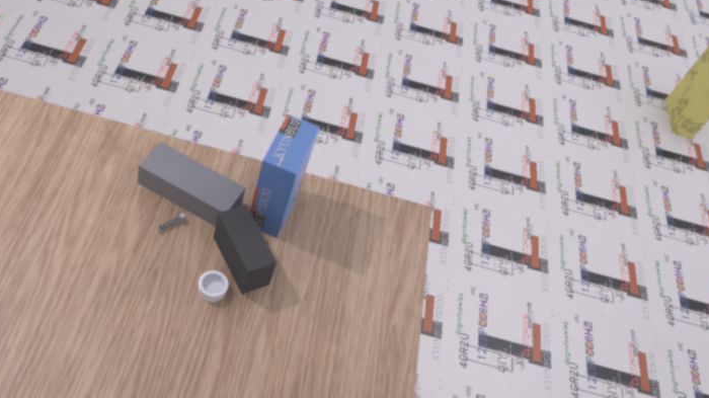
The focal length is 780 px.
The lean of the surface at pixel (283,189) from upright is 0°.
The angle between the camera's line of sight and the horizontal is 51°.
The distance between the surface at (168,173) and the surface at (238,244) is 13 cm.
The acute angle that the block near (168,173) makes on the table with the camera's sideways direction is 25°.
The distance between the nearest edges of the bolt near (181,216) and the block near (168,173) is 1 cm.
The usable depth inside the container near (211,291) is 1 cm.
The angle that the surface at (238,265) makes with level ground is 89°.
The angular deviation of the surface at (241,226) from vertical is 90°.
